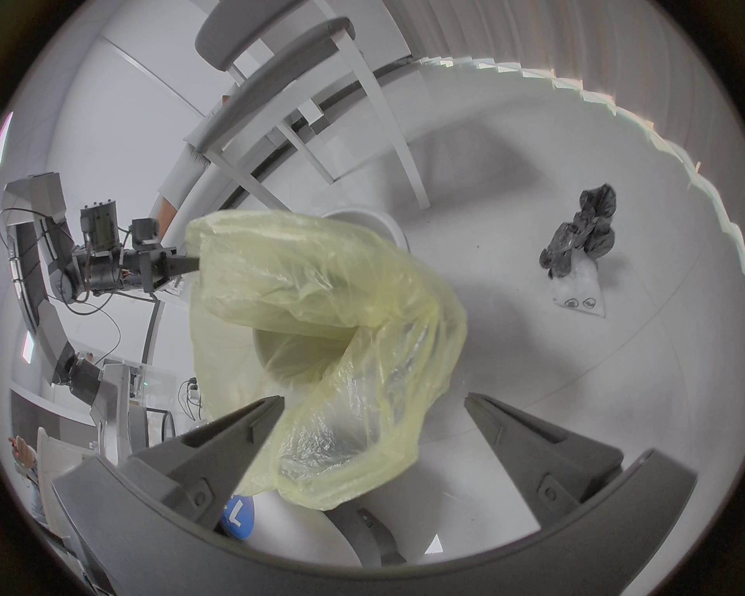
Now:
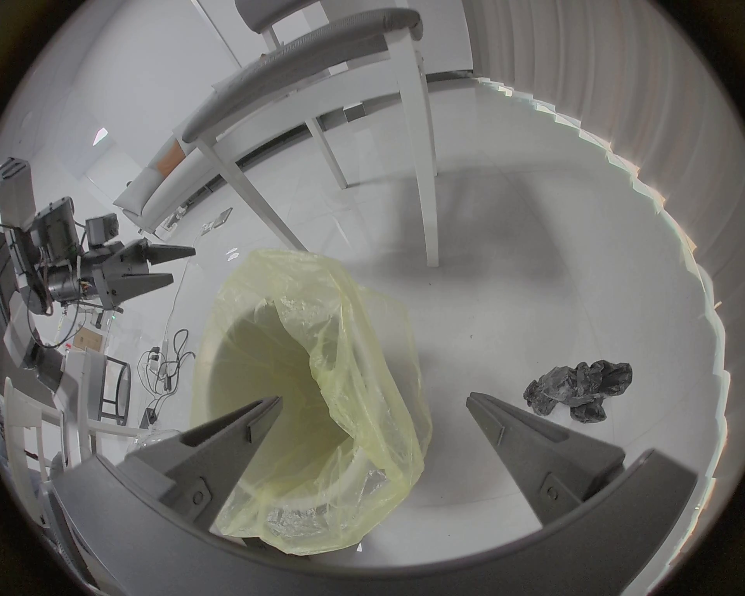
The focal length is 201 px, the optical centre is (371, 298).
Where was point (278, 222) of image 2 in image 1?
[285, 210]
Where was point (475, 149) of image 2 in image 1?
[433, 115]
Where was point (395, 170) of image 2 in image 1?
[371, 154]
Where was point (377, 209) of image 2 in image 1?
[365, 186]
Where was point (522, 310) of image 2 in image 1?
[514, 213]
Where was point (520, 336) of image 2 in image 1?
[521, 233]
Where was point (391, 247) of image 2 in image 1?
[386, 208]
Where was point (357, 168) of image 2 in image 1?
[336, 167]
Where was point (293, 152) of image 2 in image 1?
[276, 175]
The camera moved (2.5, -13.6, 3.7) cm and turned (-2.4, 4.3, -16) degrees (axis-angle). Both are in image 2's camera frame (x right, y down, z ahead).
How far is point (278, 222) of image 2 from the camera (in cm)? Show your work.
In image 1: (285, 210)
Lens distortion: too large to triangulate
Depth by eye ≈ 41.4 cm
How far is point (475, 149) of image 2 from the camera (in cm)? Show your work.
In image 1: (433, 115)
Lens distortion: too large to triangulate
Depth by eye ≈ 61.4 cm
